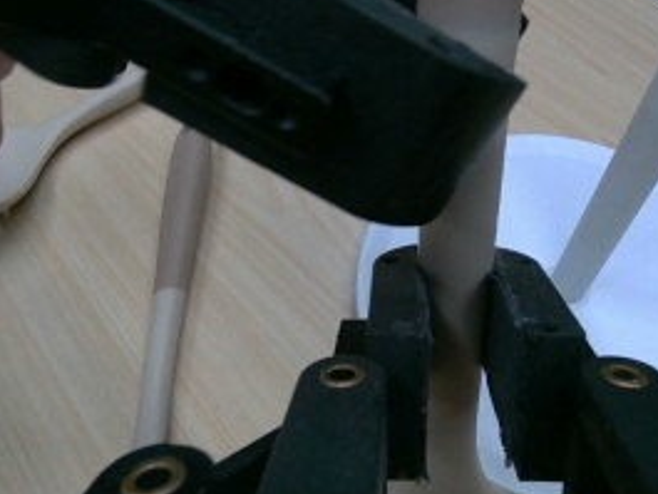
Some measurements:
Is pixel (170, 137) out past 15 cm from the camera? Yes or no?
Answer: yes
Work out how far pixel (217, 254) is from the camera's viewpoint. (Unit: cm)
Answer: Somewhere near 29.0 cm.
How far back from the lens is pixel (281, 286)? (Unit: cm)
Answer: 27.7 cm, roughly.
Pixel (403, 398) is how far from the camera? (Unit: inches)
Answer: It's roughly 2.9 in from the lens.
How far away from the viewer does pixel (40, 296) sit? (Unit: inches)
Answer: The camera is 11.1 in from pixel (40, 296).
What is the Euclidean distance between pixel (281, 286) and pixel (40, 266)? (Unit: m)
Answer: It's about 0.121 m.
